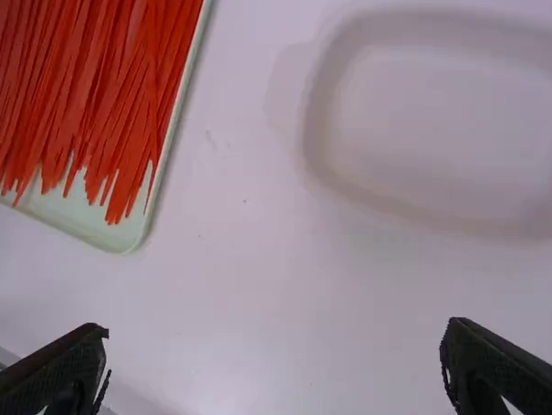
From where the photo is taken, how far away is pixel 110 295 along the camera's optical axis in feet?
1.109

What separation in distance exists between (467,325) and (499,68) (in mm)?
228

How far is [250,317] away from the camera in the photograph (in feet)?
0.994

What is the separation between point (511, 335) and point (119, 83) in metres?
0.372

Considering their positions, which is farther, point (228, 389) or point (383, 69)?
point (228, 389)

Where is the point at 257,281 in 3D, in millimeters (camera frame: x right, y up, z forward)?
(-15, -62, 300)

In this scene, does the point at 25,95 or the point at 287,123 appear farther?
the point at 25,95

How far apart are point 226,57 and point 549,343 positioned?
0.322m

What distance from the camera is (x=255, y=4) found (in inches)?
11.36

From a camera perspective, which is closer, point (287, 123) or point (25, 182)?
point (287, 123)

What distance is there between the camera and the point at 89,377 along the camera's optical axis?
0.087 metres

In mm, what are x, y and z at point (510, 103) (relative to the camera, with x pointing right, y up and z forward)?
(161, 71, 244)

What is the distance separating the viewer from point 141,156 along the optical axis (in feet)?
1.039

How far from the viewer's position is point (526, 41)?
23.5cm

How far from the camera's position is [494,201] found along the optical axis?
24.9 cm

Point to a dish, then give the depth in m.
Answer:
[436, 133], 0.258 m

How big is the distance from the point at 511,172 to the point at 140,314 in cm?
32.6

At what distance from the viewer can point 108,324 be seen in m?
0.341
